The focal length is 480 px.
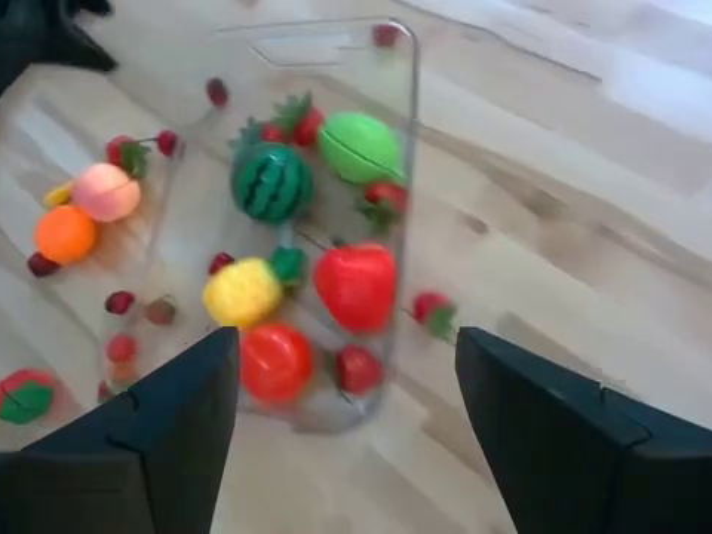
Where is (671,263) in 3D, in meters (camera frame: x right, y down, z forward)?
(0.205, -0.003, 0.331)

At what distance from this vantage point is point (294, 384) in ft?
1.051

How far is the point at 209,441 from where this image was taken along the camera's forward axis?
0.080 meters

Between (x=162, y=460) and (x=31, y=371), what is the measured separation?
15.53 inches

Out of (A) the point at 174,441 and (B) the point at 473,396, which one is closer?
(A) the point at 174,441

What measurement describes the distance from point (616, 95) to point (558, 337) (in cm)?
19.0

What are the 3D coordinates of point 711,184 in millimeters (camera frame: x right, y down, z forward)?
(238, -55, 342)

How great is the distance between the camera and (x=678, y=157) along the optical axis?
351 mm

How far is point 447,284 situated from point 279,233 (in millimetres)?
138

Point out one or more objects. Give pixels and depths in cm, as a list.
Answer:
- tub [325,223]: 38.5 cm

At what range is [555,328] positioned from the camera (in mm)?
331

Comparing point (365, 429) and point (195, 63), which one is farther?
point (195, 63)

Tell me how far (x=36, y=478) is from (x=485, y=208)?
1.167ft

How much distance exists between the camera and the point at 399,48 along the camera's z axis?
42.3 cm

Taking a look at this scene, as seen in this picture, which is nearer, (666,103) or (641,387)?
(641,387)

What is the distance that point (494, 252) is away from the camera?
35.4 centimetres

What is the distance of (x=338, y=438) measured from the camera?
13.14 inches

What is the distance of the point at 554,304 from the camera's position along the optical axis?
33.6cm
